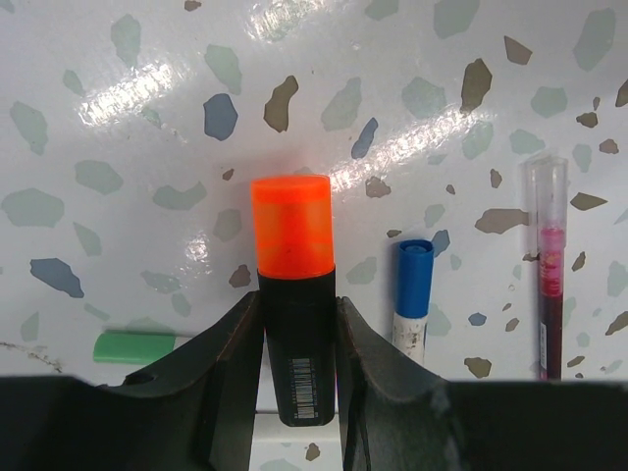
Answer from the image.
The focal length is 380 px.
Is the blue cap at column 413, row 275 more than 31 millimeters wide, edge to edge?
no
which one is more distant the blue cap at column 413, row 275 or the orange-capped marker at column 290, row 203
blue cap
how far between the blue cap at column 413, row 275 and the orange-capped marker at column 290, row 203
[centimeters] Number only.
6.6
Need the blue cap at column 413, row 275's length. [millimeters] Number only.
33
